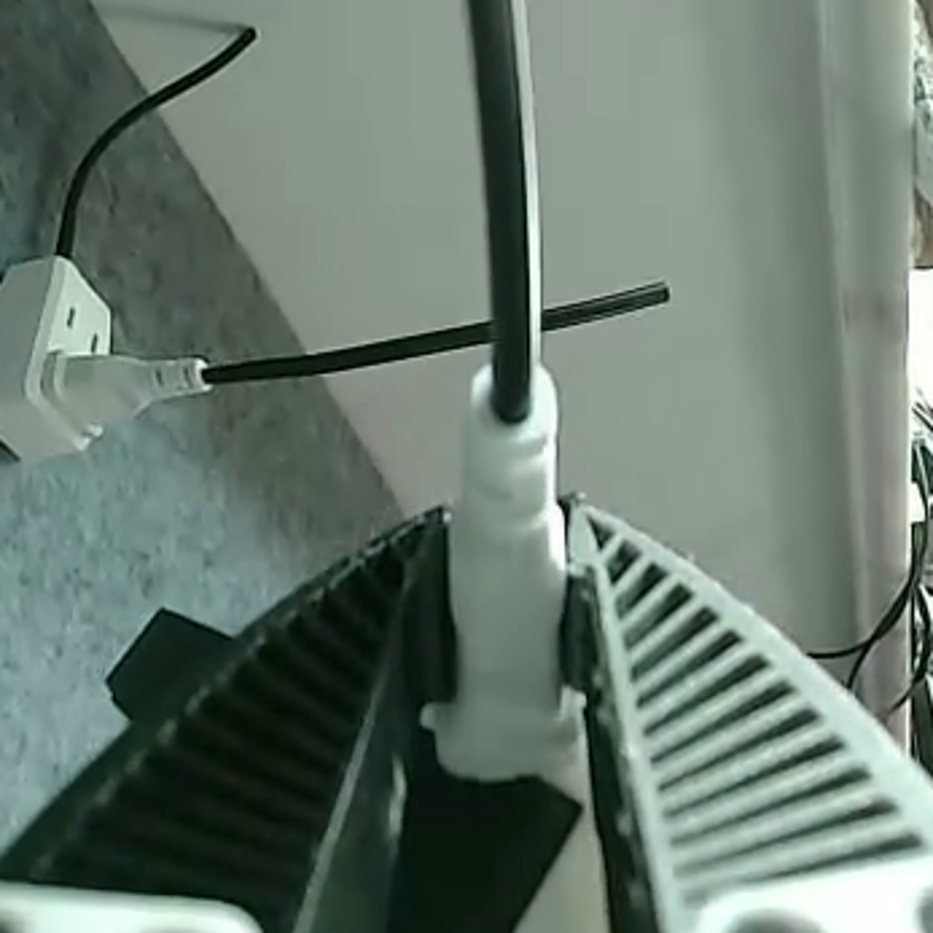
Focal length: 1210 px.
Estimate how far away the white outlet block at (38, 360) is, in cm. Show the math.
Physical size ≈ 5.4 cm
Endpoints: (25, 459), (52, 256)
Apparent size = √((52 − 25)² + (459 − 256)²) = 205 px
Depth = focal length × physical size / apparent size = 1210 × 5.4 / 205 = 31.9 cm
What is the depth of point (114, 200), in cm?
39.7
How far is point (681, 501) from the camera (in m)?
0.691
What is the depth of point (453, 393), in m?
0.605
